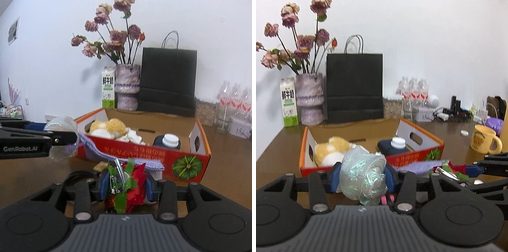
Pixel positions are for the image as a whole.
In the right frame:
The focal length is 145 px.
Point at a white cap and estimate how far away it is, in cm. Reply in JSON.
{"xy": [464, 133], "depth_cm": 54.6}
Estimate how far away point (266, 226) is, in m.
0.038
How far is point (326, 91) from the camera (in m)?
0.669
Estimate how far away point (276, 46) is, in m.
0.569
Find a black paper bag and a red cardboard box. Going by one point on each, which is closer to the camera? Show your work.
Black paper bag: pixel (354, 87), depth: about 62.4 cm
Red cardboard box: pixel (414, 158), depth: about 29.2 cm
Depths: 29.2 < 62.4
Closer to the camera: red cardboard box
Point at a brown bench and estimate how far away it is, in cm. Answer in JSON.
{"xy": [451, 133], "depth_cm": 55.9}
